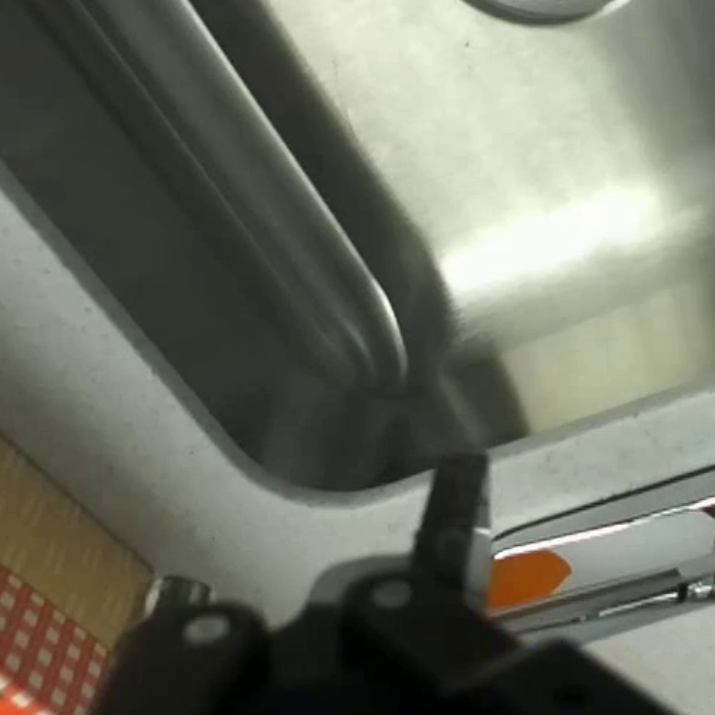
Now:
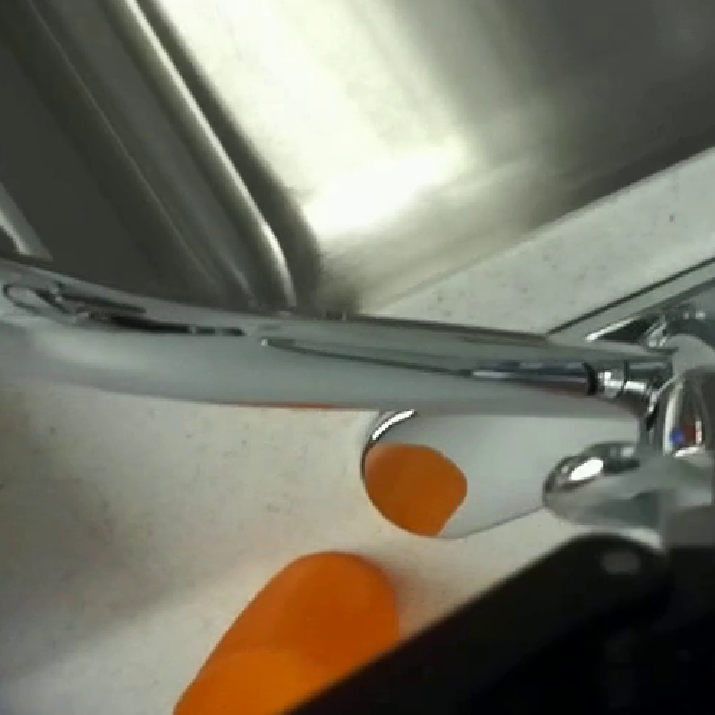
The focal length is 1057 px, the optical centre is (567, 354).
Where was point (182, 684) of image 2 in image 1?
hidden
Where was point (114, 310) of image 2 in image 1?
hidden
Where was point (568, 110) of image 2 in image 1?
[671, 189]
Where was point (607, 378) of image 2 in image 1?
[698, 586]
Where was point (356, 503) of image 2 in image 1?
hidden
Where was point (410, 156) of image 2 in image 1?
[516, 224]
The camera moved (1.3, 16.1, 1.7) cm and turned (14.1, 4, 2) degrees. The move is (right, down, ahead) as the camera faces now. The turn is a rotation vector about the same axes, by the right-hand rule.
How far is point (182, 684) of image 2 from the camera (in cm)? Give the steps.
Match in image 1: hidden, so can't triangulate
Depth ≈ 42.5 cm
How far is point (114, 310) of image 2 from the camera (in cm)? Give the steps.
Match in image 1: hidden, so can't triangulate
Depth ≈ 23.0 cm
